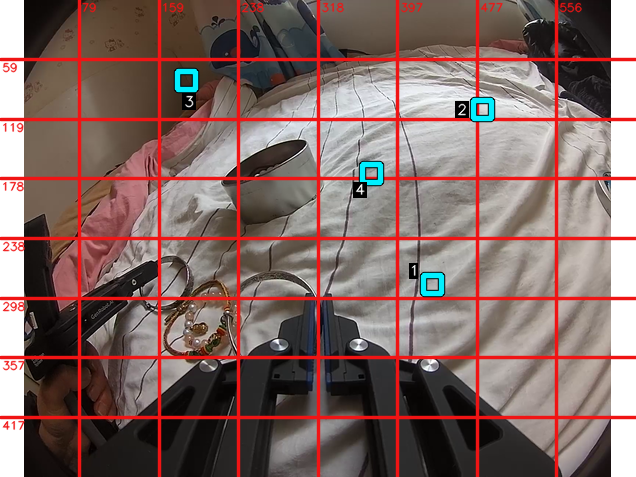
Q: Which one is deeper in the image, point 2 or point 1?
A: point 2
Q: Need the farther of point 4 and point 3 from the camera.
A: point 3
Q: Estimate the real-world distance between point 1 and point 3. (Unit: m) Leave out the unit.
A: 1.493
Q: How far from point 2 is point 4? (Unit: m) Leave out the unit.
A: 0.211
